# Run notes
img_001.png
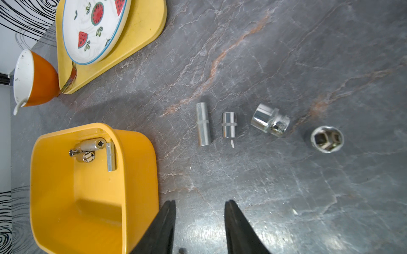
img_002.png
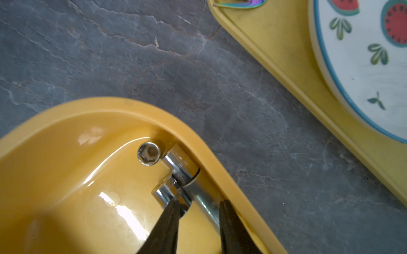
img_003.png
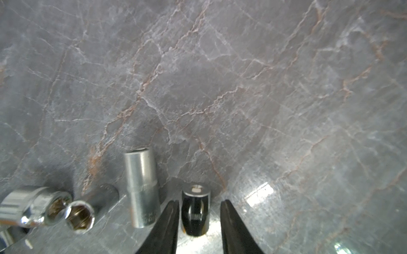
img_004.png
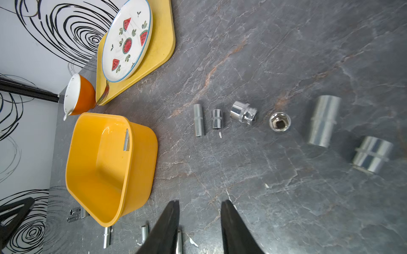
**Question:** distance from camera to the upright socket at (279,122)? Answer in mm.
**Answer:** 147 mm

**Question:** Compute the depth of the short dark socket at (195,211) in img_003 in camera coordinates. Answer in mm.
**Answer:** 87 mm

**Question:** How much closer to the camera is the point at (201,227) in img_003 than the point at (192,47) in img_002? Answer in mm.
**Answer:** 33 mm

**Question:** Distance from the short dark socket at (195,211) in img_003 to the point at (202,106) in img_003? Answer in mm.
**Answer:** 66 mm

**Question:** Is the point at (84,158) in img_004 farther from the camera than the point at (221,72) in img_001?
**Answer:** yep

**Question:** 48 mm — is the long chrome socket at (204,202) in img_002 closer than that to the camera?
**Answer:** nope

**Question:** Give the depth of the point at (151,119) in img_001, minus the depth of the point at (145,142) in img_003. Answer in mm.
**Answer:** 109 mm

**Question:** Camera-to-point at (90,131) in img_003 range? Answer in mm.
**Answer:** 111 mm

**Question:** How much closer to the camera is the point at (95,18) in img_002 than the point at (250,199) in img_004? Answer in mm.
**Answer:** 58 mm

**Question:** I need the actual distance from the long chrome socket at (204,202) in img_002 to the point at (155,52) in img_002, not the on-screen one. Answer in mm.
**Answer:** 117 mm

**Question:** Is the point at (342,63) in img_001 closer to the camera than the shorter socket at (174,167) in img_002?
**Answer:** nope

